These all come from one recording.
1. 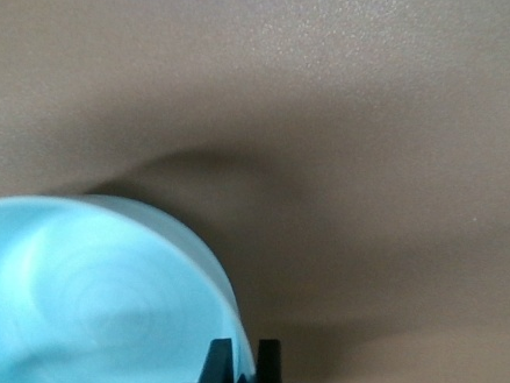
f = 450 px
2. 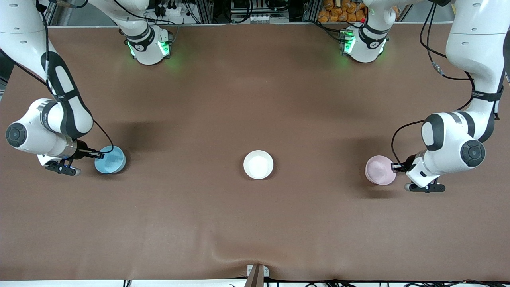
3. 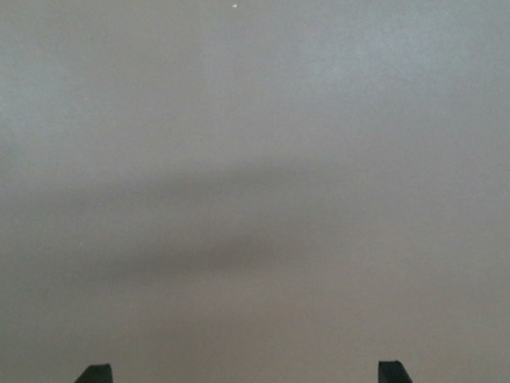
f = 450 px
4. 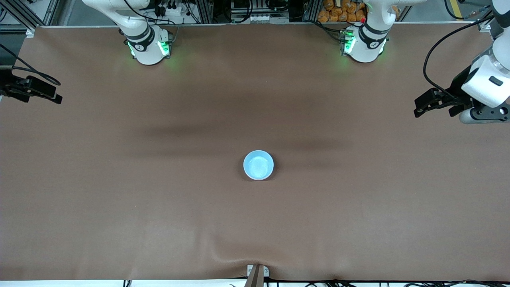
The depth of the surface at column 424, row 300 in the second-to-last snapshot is 24.2 inches.
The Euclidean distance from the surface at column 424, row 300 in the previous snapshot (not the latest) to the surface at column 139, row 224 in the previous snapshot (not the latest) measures 16.3 inches.
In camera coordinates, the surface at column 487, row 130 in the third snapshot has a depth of 22.1 inches.
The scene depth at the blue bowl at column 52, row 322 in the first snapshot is 7.4 inches.
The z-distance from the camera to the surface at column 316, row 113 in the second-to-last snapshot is 23.0 inches.
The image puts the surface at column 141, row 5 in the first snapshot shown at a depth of 5.9 inches.
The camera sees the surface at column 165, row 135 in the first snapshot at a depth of 6.3 inches.
